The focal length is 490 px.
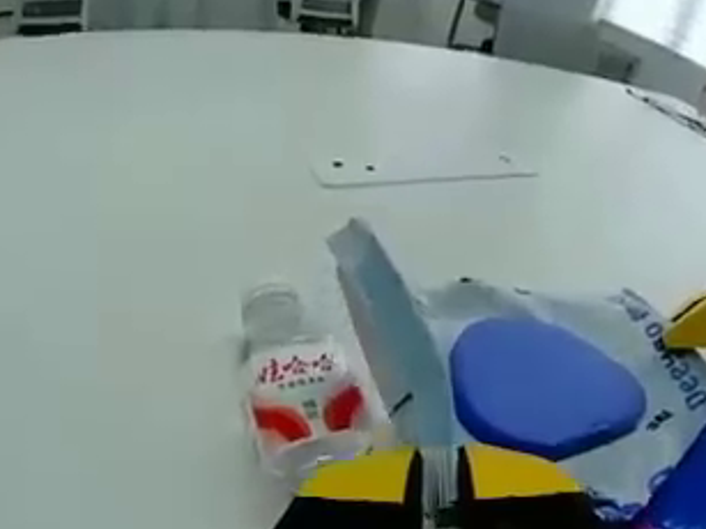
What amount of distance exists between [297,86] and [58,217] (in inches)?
16.23

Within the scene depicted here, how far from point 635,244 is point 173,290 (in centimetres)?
45.5

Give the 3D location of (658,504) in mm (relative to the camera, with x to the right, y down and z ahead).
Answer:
(137, 118, 174)

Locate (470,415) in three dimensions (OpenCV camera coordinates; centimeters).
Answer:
(3.7, 5.0, 15.2)

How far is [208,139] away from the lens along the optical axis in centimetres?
47.0

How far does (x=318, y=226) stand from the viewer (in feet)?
1.259

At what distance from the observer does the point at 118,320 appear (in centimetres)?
26.8

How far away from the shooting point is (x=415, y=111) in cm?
65.0

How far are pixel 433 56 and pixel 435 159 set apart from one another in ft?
1.919

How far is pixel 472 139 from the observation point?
1.996 feet

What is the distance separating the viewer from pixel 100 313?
26.9 cm

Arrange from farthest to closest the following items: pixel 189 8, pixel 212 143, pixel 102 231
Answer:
pixel 189 8 > pixel 212 143 > pixel 102 231

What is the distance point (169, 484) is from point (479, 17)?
3.180 metres

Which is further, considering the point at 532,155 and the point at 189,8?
the point at 189,8

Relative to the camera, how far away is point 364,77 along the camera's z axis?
744 millimetres

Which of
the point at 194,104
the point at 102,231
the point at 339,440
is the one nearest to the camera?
the point at 339,440

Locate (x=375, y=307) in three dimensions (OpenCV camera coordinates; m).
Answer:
(0.007, 0.012, 0.143)

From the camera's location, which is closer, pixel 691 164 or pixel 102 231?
pixel 102 231

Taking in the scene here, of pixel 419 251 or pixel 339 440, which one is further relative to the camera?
pixel 419 251

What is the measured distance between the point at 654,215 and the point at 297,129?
1.516ft

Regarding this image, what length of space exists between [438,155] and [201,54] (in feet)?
1.430

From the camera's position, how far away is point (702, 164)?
83.8 centimetres

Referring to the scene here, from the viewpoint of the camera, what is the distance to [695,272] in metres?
0.442
